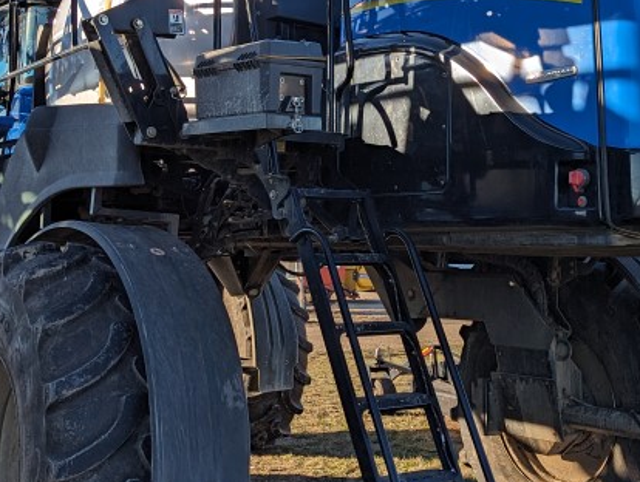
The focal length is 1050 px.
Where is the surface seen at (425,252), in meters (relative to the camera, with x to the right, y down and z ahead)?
(0.48, 0.05, 4.72)

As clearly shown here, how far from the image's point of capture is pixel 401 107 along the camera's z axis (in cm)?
404

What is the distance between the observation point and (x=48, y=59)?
4844 millimetres

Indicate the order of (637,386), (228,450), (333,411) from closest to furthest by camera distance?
1. (228,450)
2. (637,386)
3. (333,411)

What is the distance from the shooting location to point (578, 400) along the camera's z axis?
4776mm

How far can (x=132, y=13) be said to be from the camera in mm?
5007

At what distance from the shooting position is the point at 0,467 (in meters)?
4.28

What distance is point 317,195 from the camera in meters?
3.92

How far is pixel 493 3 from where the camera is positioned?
12.4 ft

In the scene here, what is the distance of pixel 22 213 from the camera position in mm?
4673

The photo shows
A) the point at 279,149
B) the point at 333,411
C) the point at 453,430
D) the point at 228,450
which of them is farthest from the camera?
the point at 333,411

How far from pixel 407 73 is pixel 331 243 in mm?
729

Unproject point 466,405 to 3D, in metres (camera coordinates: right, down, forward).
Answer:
(0.52, 0.58, 3.76)

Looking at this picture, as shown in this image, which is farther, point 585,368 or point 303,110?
point 585,368

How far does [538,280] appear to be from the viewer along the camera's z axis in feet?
15.0

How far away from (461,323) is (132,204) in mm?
1672

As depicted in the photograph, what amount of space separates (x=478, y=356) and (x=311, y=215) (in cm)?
167

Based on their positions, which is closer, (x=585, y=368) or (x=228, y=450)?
(x=228, y=450)

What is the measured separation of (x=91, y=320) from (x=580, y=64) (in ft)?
6.11

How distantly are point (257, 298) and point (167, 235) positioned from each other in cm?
249

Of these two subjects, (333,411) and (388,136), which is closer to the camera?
(388,136)

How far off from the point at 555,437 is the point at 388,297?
61.4 inches

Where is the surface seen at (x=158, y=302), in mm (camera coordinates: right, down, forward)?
(-525, 195, 3506)
